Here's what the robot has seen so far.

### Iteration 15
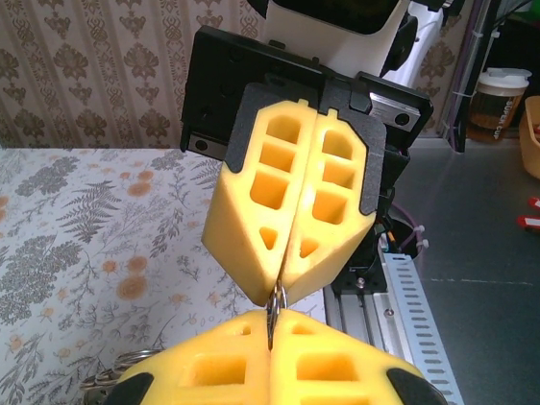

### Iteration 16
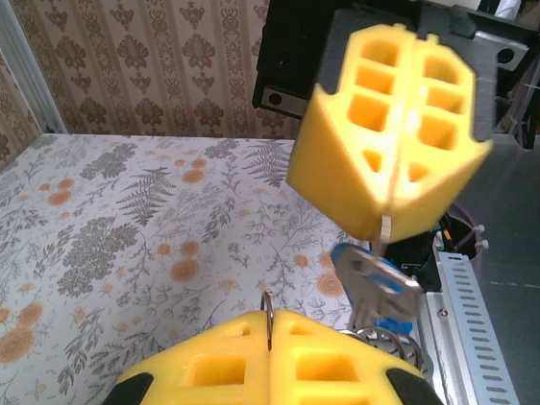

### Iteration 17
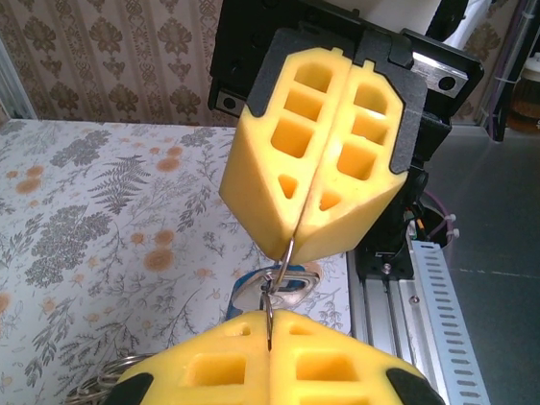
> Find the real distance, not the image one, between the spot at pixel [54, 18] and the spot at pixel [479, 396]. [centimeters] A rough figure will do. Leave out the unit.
90
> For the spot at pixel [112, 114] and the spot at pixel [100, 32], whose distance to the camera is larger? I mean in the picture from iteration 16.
spot at pixel [112, 114]
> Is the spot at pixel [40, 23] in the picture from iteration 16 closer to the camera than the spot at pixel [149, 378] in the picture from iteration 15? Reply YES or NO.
NO
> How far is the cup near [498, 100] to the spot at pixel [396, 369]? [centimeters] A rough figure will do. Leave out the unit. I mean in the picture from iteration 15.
79
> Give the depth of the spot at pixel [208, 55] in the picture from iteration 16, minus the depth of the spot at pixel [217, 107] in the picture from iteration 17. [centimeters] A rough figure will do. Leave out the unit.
56
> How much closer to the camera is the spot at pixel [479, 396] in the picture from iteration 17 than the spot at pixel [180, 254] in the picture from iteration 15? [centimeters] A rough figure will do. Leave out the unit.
16
